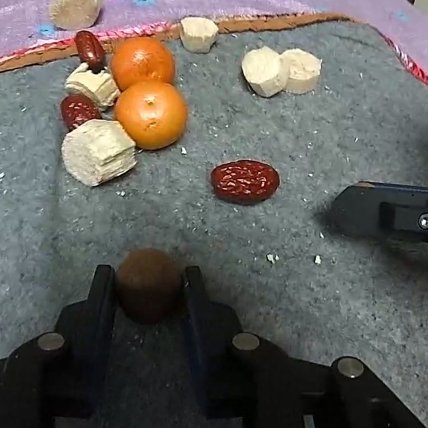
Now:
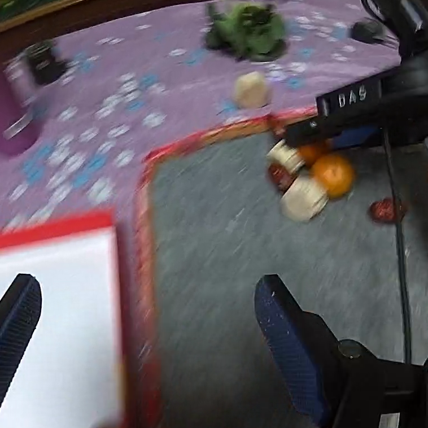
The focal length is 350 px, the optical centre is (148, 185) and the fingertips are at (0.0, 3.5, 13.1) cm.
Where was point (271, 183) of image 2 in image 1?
[62, 125]
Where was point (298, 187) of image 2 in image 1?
[86, 129]
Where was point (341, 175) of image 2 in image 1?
[162, 111]
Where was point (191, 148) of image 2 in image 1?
out of view
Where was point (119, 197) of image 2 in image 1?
out of view
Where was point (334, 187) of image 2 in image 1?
[147, 131]
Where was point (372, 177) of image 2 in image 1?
[225, 124]
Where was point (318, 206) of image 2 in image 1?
[118, 164]
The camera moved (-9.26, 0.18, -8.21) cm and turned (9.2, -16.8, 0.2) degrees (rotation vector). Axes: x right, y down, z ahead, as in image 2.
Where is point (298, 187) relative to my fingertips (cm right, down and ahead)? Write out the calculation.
Match in image 1: (86, 129)
Lens distortion: too large to triangulate
Depth ≈ 23.5 cm
Right of the camera ≈ 10.8 cm
Down from the camera ≈ 0.1 cm
Offset = (right, down, depth) - fingertips = (10.8, 0.1, 23.5) - (0.0, 3.5, 13.1) = (10.8, -3.4, 10.4) cm
Between the fingers? no
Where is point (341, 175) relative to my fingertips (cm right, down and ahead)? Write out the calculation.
Match in image 1: (162, 111)
Lens distortion: too large to triangulate
Depth ≈ 23.4 cm
Right of the camera ≈ 14.5 cm
Down from the camera ≈ -0.8 cm
Offset = (right, down, depth) - fingertips = (14.5, -0.8, 23.4) - (0.0, 3.5, 13.1) = (14.5, -4.3, 10.3) cm
Between the fingers? no
